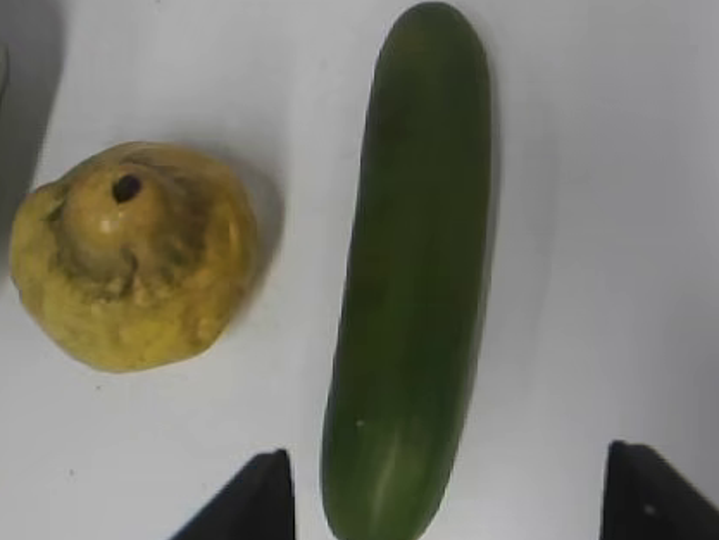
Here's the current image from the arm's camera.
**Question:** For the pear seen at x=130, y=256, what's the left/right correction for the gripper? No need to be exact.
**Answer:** Left 8 centimetres

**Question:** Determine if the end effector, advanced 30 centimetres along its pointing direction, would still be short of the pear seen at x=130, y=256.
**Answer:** No

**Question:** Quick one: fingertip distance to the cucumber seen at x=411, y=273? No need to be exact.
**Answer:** Approximately 14 centimetres

